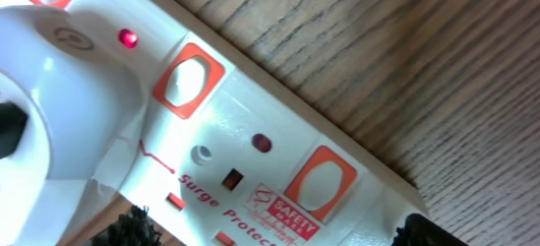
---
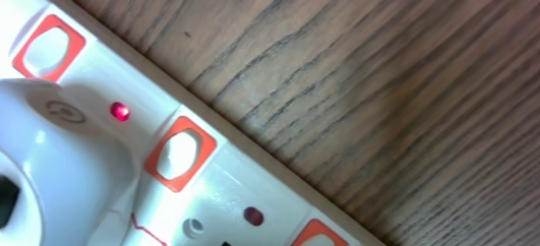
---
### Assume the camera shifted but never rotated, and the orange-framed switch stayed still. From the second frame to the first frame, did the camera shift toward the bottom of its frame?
yes

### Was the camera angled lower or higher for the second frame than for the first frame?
higher

